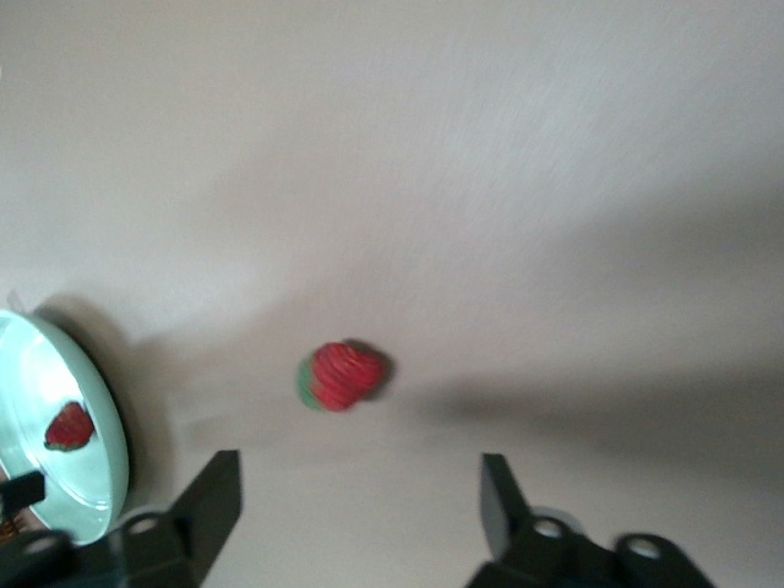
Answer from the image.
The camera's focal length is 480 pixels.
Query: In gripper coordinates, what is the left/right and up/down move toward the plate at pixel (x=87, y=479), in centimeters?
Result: left: 25.8; down: 13.0
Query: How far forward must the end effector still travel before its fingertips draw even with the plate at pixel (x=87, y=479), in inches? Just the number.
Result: 9.4
